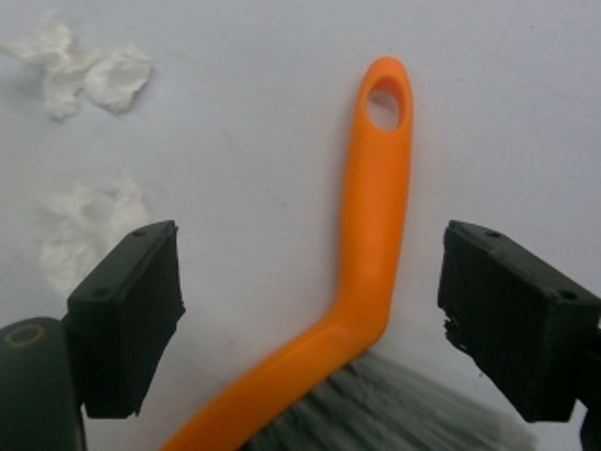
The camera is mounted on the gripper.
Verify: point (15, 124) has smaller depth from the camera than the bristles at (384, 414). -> no
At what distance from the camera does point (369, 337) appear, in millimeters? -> around 146 mm
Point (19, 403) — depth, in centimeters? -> around 5.0 cm
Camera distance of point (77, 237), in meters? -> around 0.157 m
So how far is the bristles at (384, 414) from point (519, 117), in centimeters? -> around 13.4 cm
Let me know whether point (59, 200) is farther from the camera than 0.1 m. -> yes
